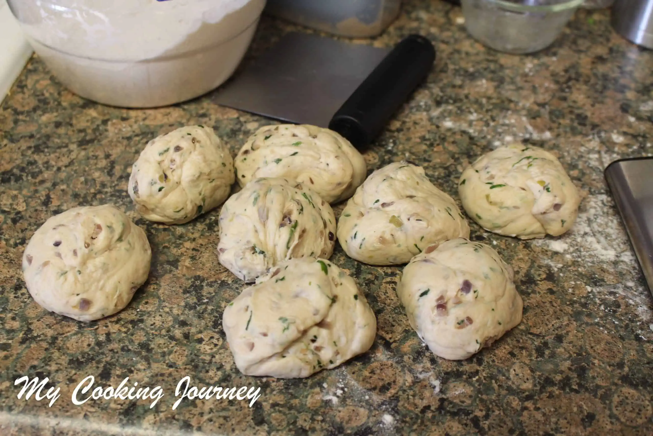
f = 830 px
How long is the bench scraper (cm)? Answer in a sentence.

Judging from the image, the bench scraper is about 14.8 centimeters long.

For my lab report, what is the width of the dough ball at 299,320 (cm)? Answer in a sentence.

To fit around the dough ball at 299,320, the fingers should spread 7.5 centimeters.

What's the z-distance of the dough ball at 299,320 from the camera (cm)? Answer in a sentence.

As far as I can tell, the dough ball at 299,320 is 42.3 centimeters from the camera.

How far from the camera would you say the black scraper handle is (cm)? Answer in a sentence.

The picture puts the black scraper handle at a depth of 54.3 centimeters.

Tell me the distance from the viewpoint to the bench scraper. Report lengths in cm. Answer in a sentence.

The estimated depth of the bench scraper from the camera is 58.1 centimeters.

